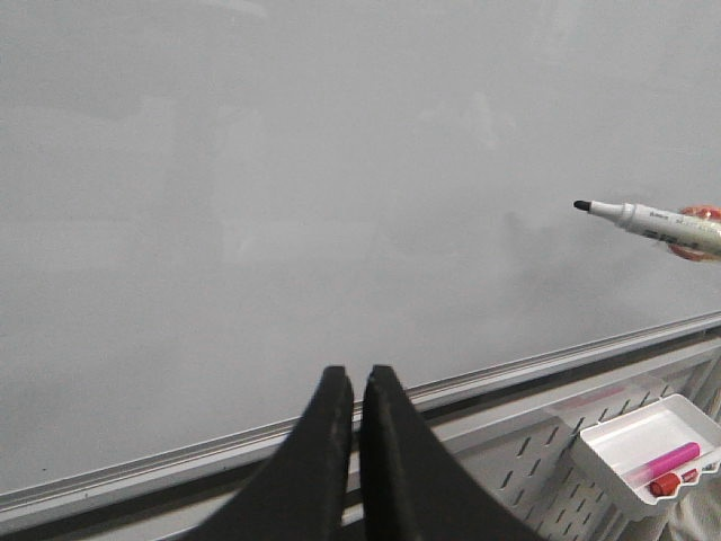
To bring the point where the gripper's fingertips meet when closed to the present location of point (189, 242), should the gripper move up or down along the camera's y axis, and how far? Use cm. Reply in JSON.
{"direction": "up", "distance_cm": 3.5}

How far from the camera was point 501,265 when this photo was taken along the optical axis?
320 millimetres

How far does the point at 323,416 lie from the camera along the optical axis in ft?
0.29

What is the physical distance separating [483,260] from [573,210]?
0.226 ft

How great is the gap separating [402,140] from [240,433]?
0.523 feet

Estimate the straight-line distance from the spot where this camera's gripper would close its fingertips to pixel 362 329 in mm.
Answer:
166

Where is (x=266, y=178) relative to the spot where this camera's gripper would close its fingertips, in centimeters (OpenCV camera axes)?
(-3.6, -6.0, 9.6)

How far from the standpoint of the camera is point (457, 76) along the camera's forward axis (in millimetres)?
237

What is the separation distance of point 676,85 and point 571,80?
0.10m

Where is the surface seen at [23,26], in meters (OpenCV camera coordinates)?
(-0.092, -0.060, 0.153)

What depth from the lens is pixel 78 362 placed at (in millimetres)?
208

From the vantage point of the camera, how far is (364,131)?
22.6 cm

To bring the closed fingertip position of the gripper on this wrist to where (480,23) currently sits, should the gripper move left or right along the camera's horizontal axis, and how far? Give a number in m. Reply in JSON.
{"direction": "right", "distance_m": 0.049}

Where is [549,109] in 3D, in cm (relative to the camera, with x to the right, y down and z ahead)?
(9.3, -6.8, 27.7)

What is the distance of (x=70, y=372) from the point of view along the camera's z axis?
20.9cm

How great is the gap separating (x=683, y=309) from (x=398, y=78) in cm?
42.4

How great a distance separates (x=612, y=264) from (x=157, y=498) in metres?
0.32

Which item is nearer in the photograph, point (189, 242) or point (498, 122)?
point (189, 242)

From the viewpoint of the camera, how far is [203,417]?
0.25m

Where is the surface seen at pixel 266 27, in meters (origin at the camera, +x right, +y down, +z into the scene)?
(-0.032, -0.073, 0.186)

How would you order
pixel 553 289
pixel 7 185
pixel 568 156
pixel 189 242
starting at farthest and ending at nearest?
1. pixel 553 289
2. pixel 568 156
3. pixel 189 242
4. pixel 7 185

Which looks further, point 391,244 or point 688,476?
point 688,476

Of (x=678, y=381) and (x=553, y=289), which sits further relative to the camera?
(x=678, y=381)

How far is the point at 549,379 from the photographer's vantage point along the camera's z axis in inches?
18.08

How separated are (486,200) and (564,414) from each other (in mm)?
300

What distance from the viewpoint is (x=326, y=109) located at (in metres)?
0.21

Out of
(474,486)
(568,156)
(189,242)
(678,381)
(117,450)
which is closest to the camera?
(474,486)
